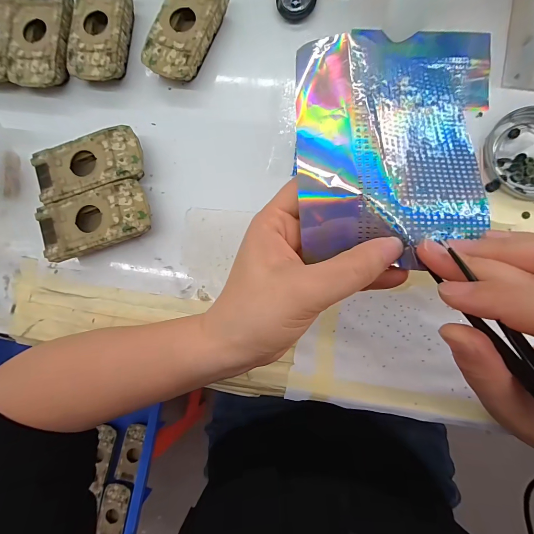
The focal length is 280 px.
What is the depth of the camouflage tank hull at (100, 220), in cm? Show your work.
Endpoints: (42, 238), (148, 202)
Actual span ≈ 10.2 cm
Span in the image = √((148 − 42)² + (238 − 202)²) = 112 px
Depth = focal length × actual span ÷ span in the image = 280 × 10.2 ÷ 112 = 25.5 cm
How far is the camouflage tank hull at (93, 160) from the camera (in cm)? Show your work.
Endpoints: (37, 176), (141, 148)
Actual span ≈ 10.1 cm
Span in the image = √((141 − 37)² + (176 − 148)²) = 108 px
Depth = focal length × actual span ÷ span in the image = 280 × 10.1 ÷ 108 = 26.2 cm
